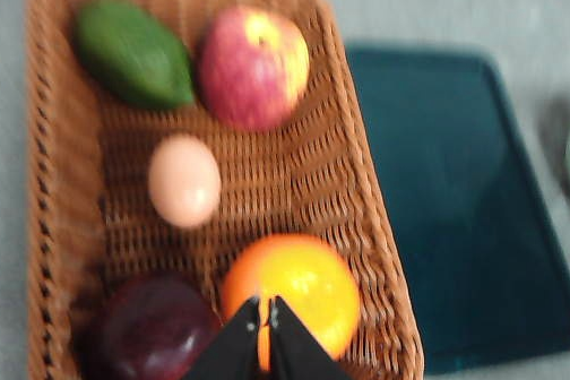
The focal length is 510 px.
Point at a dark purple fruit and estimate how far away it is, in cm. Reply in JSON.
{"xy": [147, 335], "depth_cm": 24.0}
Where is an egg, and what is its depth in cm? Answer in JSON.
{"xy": [184, 180], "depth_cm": 29.7}
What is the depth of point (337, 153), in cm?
33.5
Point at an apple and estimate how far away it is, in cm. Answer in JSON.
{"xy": [255, 67], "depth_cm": 30.6}
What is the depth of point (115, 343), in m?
0.240
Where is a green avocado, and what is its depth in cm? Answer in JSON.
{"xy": [134, 53], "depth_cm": 30.5}
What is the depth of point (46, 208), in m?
0.254
